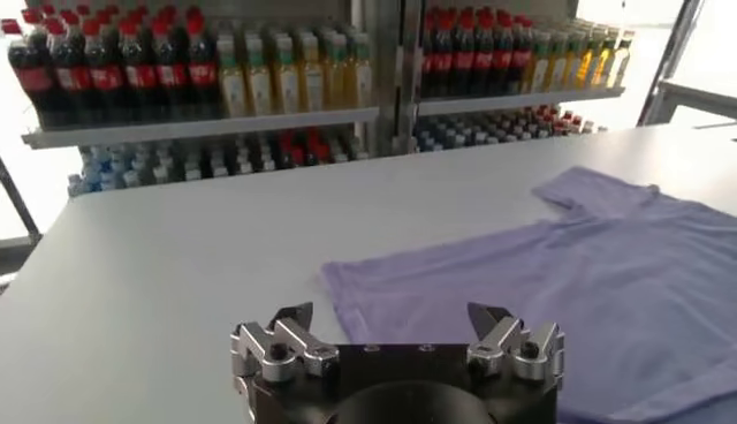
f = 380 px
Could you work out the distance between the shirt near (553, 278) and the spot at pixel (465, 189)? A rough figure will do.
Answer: 20 cm
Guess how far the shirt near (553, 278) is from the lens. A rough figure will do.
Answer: 40 cm
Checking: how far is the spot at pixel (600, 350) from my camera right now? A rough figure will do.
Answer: 32 cm
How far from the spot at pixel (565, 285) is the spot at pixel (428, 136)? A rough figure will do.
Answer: 105 cm
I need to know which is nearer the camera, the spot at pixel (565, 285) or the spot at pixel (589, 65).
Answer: the spot at pixel (565, 285)
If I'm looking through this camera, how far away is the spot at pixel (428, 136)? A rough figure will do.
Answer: 137 cm
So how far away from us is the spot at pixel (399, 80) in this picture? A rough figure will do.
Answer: 103 cm
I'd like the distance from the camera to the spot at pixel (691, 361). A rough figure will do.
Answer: 31 cm
